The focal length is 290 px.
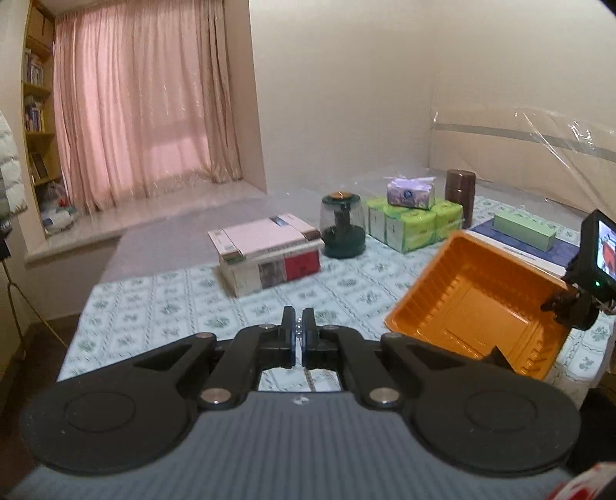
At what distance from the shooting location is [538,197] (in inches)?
43.30

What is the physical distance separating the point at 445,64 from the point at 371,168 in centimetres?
97.2

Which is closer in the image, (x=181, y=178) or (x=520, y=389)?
(x=520, y=389)

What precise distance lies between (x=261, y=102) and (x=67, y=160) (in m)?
1.529

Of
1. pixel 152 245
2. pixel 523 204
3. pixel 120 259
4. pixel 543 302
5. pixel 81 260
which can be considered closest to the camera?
pixel 543 302

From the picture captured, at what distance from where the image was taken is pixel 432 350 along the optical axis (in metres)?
0.078

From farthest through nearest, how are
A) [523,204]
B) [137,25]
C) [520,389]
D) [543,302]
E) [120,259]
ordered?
[137,25]
[523,204]
[120,259]
[543,302]
[520,389]

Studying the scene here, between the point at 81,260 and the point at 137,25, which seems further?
the point at 137,25

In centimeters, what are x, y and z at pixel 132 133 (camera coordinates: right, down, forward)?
(-120.2, -79.5, 169.8)

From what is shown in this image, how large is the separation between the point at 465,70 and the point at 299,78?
1.098m

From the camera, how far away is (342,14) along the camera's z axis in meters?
1.272

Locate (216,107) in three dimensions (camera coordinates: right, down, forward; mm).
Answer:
(-595, -980, 1831)

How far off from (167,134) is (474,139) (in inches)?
82.12

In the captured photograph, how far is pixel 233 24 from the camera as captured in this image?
1406 millimetres

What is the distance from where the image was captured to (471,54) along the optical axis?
127.4 centimetres

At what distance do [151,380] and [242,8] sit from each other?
1.772 m

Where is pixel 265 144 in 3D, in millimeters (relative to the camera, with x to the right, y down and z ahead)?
(-175, -514, 1406)

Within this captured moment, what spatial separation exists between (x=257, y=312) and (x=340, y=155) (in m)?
1.245

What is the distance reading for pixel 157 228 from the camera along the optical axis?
1132 mm

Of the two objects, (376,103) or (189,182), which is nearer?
(376,103)

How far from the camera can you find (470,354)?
369mm

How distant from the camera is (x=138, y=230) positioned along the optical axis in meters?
1.118

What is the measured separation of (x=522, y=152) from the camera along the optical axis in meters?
1.167
